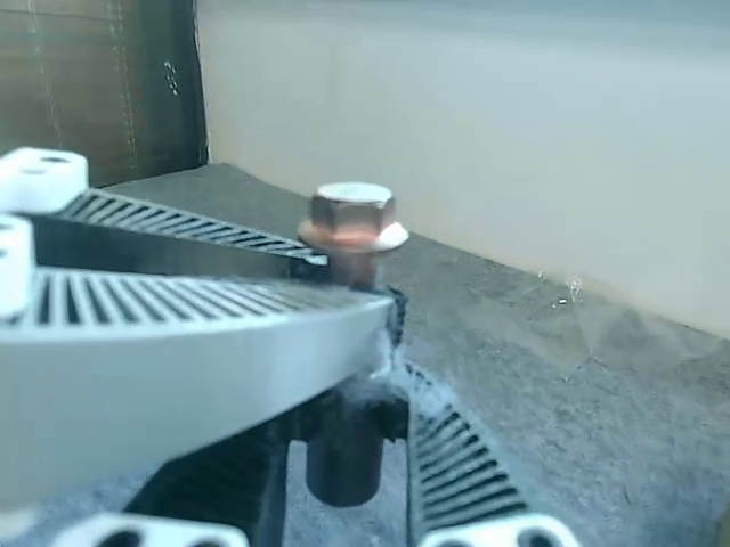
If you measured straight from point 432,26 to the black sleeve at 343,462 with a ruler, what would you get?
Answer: 0.467 m
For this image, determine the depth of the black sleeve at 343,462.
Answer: 0.113 m
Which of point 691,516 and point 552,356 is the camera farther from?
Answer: point 552,356
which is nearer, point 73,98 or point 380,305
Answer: point 380,305
